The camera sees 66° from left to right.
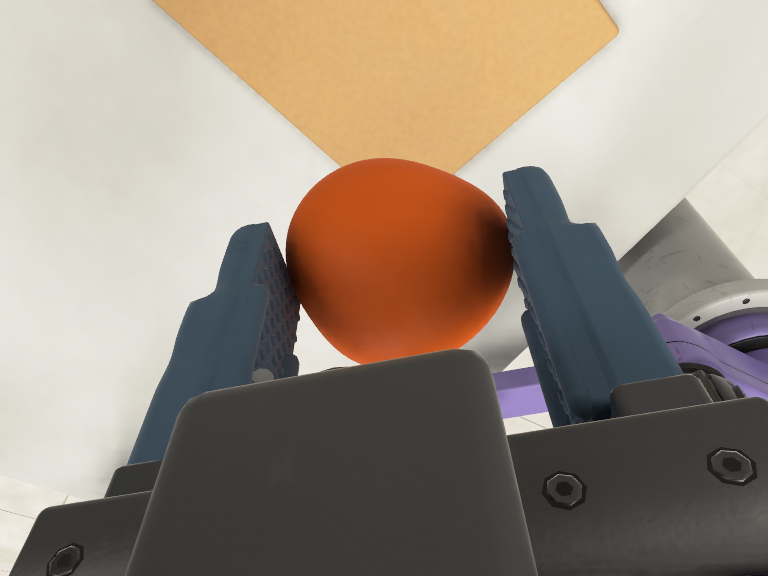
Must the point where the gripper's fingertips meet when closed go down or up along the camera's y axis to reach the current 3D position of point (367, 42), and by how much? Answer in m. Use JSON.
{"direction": "up", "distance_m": 0.163}

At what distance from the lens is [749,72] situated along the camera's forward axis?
0.450 meters

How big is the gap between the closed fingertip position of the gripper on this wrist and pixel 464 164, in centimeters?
34.5

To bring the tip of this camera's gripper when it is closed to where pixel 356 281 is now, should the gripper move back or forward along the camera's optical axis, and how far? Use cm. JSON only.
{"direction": "back", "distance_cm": 1.8}

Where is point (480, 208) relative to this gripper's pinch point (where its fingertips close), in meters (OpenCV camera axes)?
(0.022, -0.008, -0.007)

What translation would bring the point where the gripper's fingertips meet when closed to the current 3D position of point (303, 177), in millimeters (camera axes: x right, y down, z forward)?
(-70, -80, 339)

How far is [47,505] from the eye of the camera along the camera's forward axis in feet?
7.666

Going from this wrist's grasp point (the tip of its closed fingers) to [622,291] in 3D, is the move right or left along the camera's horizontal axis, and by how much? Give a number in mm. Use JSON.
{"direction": "right", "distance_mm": 39}

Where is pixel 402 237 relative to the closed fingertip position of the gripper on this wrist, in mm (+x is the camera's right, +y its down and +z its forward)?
(2, 1, -18)

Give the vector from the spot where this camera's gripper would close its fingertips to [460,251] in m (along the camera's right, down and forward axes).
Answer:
(0.016, 0.004, -0.016)

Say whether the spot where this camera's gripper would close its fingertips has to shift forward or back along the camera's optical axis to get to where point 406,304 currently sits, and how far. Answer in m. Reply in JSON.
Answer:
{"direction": "back", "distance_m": 0.019}

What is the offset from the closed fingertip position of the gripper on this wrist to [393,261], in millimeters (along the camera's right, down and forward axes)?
(0, 6, -19)

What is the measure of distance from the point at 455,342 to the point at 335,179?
52mm

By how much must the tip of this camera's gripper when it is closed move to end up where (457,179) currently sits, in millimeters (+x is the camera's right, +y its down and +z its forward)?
(17, -16, 0)

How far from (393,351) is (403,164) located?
0.049m

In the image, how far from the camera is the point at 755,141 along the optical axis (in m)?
1.449

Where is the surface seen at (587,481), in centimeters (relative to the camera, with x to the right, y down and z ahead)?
(2.3, 2.2, 6.6)

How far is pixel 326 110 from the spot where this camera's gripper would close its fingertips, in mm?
325

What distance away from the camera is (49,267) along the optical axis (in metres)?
0.549

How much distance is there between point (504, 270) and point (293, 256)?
54mm
